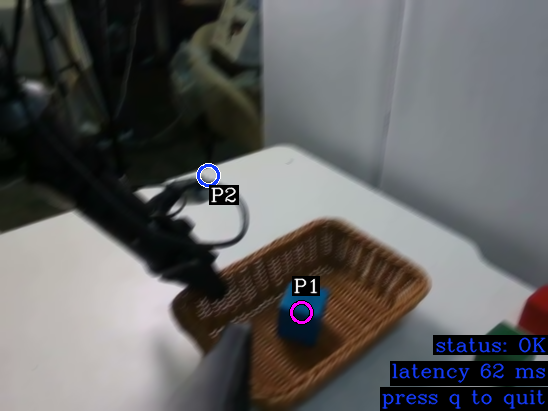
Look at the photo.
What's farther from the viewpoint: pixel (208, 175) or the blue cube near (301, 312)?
Pixel (208, 175)

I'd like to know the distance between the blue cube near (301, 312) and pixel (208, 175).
19.2 inches

